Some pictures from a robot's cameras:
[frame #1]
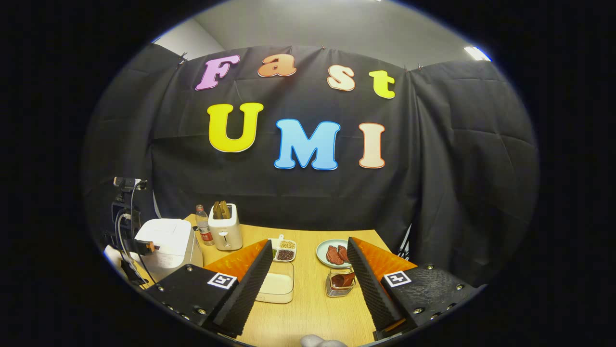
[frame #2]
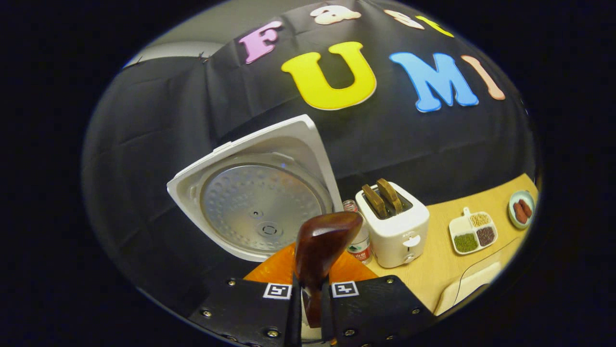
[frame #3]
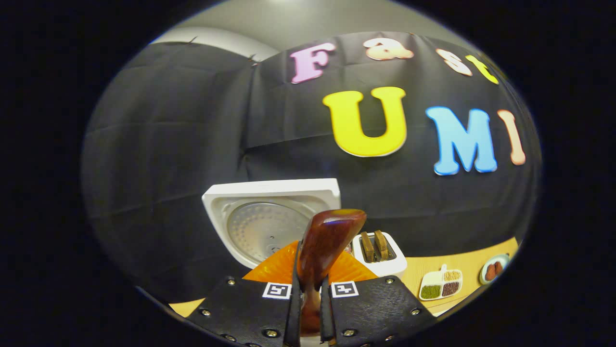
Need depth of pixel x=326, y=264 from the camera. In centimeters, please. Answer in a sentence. The distance between the lens and pixel x=326, y=264 is 7.3 centimetres.
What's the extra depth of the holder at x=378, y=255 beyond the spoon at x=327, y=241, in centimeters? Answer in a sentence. How much farther the holder at x=378, y=255 is than the spoon at x=327, y=241 from the camera: 23.4 centimetres.
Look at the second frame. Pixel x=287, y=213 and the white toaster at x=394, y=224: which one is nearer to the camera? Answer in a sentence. Of pixel x=287, y=213 and the white toaster at x=394, y=224, the camera is closer to pixel x=287, y=213.
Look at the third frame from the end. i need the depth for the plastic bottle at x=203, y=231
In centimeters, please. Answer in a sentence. The image puts the plastic bottle at x=203, y=231 at a depth of 48.2 centimetres.
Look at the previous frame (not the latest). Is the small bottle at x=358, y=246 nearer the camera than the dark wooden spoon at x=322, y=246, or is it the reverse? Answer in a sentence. Comparing how far the small bottle at x=358, y=246 and the dark wooden spoon at x=322, y=246 are from the camera, the nearer is the dark wooden spoon.
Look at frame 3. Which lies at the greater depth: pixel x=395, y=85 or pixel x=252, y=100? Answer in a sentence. Between pixel x=395, y=85 and pixel x=252, y=100, the greater distance from the camera belongs to pixel x=252, y=100.
